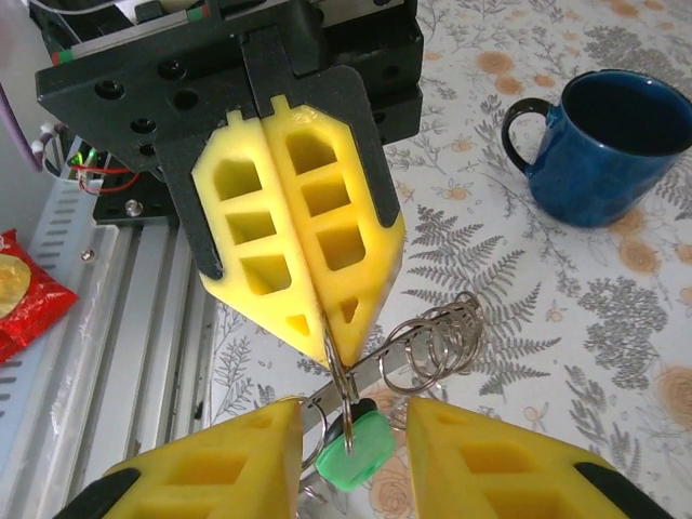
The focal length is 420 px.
sideways move needed to align with the dark blue mug located at [619, 129]? Roughly is fine. Don't use digits. Right by two hundred twelve millimetres
depth from camera for the dark blue mug located at [619, 129]
Roughly is fine. Don't use digits. Three hundred twenty-seven millimetres
Looking at the wrist feed, should the fingers be moved up or down to point at the dark blue mug located at [619, 129]? Up
